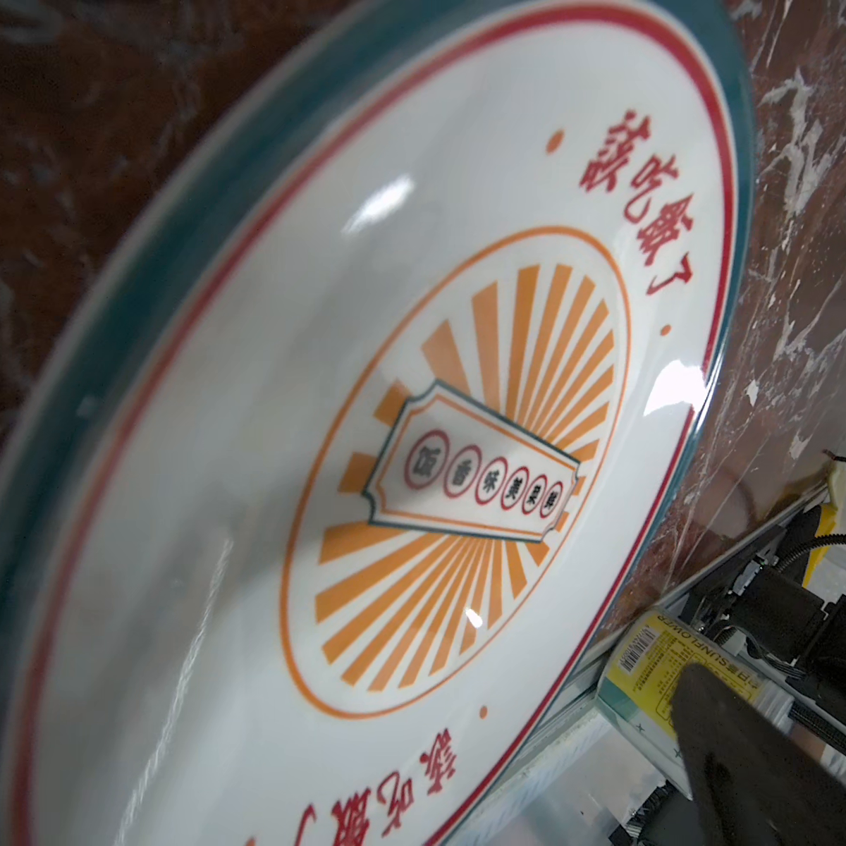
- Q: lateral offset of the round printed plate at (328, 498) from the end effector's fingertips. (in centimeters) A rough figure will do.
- 2cm to the left
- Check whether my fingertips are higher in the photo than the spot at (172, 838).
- yes
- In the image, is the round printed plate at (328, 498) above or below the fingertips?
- above
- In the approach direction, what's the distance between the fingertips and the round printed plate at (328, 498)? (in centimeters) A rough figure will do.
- 2cm
